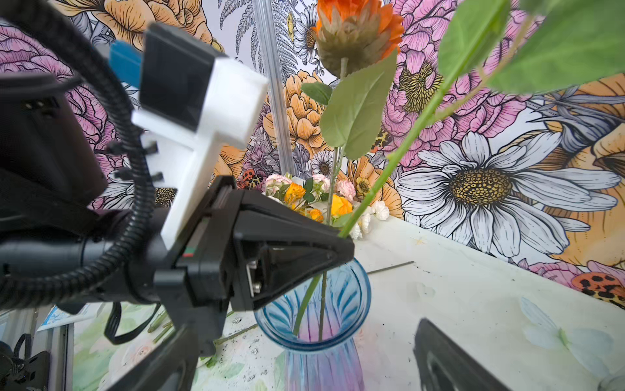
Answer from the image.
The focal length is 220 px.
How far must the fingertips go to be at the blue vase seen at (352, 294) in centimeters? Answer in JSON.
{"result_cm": 11.5}

